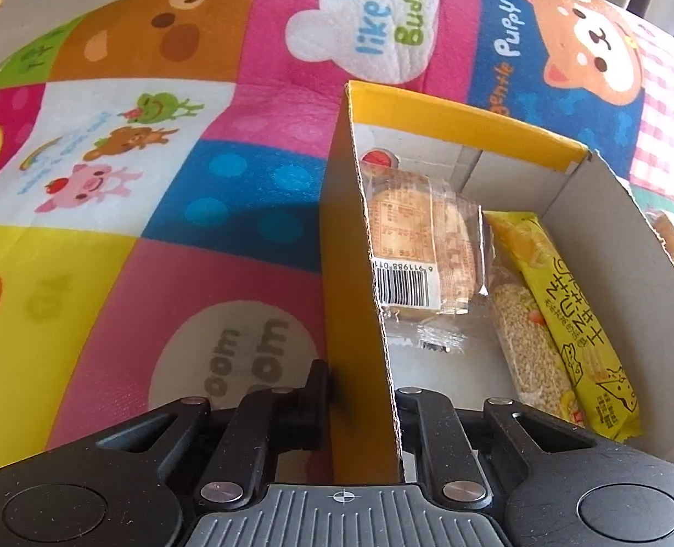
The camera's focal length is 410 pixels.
From the viewpoint of this photo, point (385,132) is 8 in away.
In this photo, of point (254,225) and point (404,12), the more distant one is point (404,12).
The camera sees point (364,376) at a depth of 4 in.
The distance from the camera to point (347,228) comes out to 6 in.
The nearer to the camera, of point (589,452) and point (144,394), is point (589,452).
The distance of point (385,132) from point (404,12) is about 7 in.
The segment joining point (347,228) and point (144,394) has a length of 4 in.
